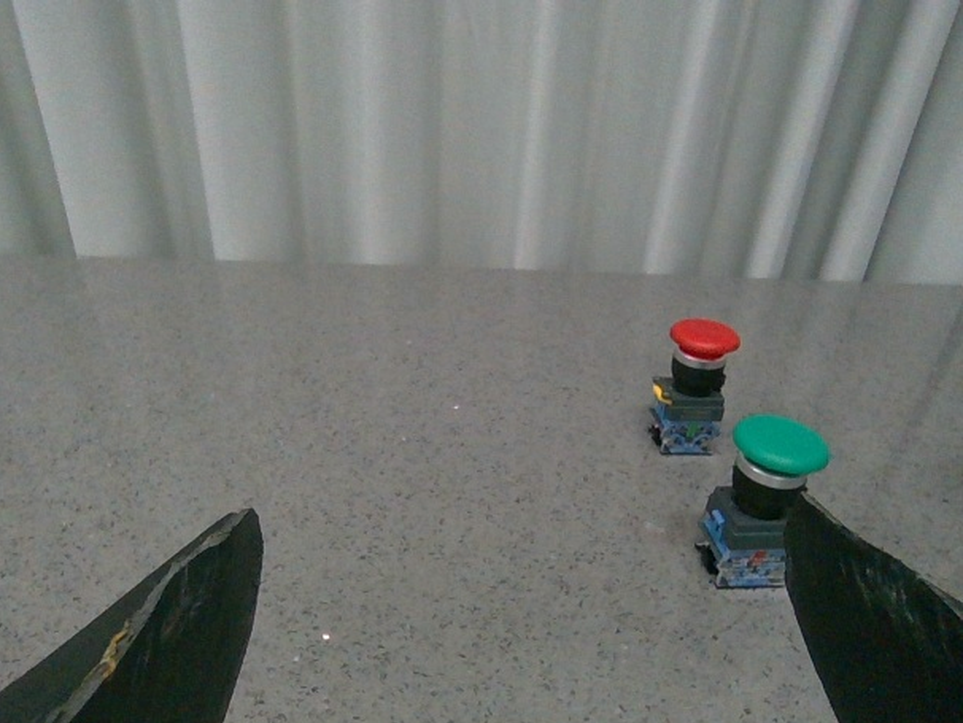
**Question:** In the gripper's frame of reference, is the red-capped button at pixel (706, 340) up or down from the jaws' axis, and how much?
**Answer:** 8.2 cm down.

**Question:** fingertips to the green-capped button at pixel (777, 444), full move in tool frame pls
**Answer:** 12.6 cm right, 8.1 cm down, 13.9 cm forward.

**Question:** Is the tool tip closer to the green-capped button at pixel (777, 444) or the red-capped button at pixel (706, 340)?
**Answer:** The green-capped button.

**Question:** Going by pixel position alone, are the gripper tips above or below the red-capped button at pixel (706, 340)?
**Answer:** Below.

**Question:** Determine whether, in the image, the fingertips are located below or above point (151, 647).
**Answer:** Above.

